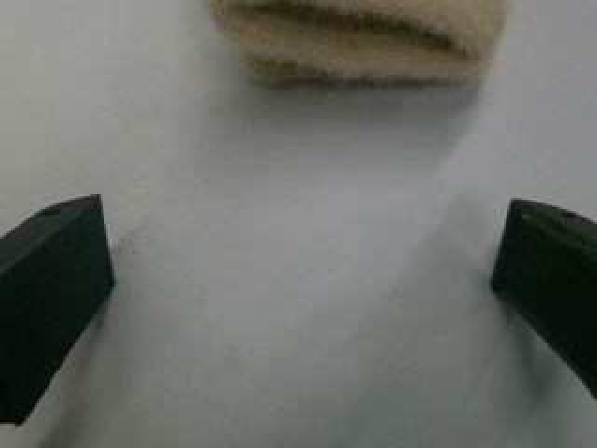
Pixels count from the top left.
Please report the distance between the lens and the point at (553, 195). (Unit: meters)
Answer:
Approx. 0.12 meters.
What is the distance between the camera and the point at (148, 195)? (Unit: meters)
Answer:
Approx. 0.11 meters.
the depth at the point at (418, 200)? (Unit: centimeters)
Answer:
Approx. 11 centimeters.
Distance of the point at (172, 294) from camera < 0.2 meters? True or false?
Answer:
True.
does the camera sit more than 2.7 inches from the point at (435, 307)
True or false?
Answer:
True.
